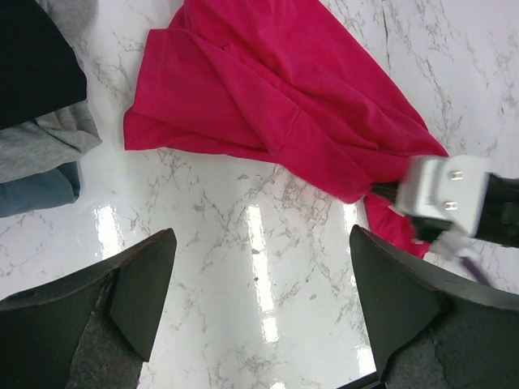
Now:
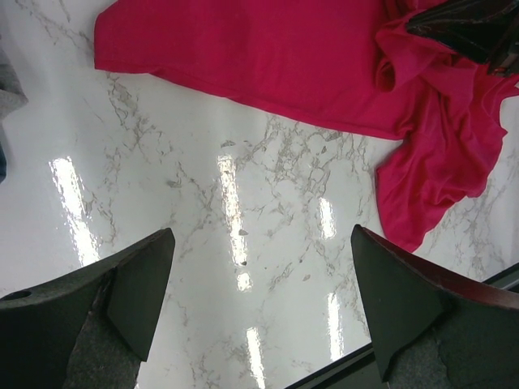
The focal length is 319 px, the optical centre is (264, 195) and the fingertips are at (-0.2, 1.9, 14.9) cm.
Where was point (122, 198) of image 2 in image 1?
[158, 217]
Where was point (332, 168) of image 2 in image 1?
[332, 200]
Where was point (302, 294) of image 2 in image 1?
[309, 313]
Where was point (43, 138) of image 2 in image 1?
[105, 171]
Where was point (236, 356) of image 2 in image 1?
[248, 367]
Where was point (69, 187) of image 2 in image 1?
[120, 208]
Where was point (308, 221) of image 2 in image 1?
[313, 245]
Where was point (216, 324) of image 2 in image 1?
[231, 333]
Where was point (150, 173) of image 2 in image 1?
[181, 199]
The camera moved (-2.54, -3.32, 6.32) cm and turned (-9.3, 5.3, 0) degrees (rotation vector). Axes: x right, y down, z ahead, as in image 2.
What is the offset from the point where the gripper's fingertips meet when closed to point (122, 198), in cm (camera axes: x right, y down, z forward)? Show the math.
Same point in image 1: (158, 217)
Lens distortion: small
Corrected for the turn = (158, 217) rotated by (9.3, -5.3, 0) degrees = (124, 165)
Parallax in y = 165 - 198 = -33 px
Pixels from centre = 165 - 195 = -30 px
Depth = (focal length * move down - pixels from centre * move ahead) / parallax = (319 * (-3.32) - (-30) * 6.32) / (-33) = (-1059.08 - (-189.6)) / (-33) = -869.48 / (-33) = 26.3 cm
Right of the camera = (x - centre x) * depth / focal length = (122 - 264) * 26.3 / 319 = -11.7 cm
Down from the camera = (y - centre y) * depth / focal length = (198 - 195) * 26.3 / 319 = 0.2 cm
Offset = (right, down, depth) - fingertips = (-11.7, 0.2, 26.3) - (-0.2, 1.9, 14.9) = (-11.5, -1.7, 11.4) cm
Between the fingers? no
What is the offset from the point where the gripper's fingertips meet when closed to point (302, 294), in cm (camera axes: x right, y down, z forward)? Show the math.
Same point in image 1: (309, 313)
Lens distortion: small
Corrected for the turn = (309, 313) rotated by (9.3, -5.3, 0) degrees = (278, 256)
Parallax in y = 256 - 294 = -38 px
Pixels from centre = 256 - 195 = 61 px
Depth = (focal length * move down - pixels from centre * move ahead) / parallax = (319 * (-3.32) - 61 * 6.32) / (-38) = (-1059.08 - 385.52) / (-38) = -1444.6 / (-38) = 38.0 cm
Right of the camera = (x - centre x) * depth / focal length = (302 - 264) * 38.0 / 319 = 4.5 cm
Down from the camera = (y - centre y) * depth / focal length = (294 - 195) * 38.0 / 319 = 11.8 cm
Offset = (right, down, depth) - fingertips = (4.5, 11.8, 38.0) - (-0.2, 1.9, 14.9) = (4.7, 9.9, 23.1) cm
Between the fingers? no
